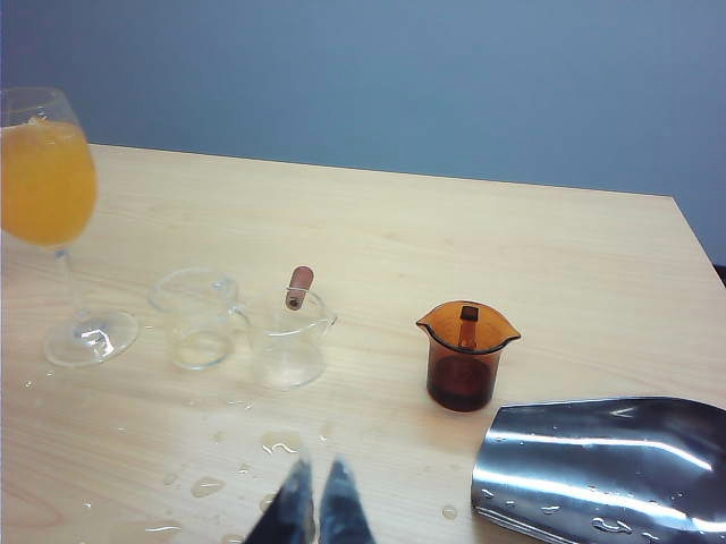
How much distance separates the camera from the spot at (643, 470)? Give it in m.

0.306

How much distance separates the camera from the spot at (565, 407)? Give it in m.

0.341

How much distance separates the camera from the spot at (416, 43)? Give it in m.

0.685

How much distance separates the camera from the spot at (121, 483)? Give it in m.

0.325

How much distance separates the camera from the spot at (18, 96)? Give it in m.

0.348

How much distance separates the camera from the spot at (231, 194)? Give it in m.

0.691

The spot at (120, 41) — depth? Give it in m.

0.769

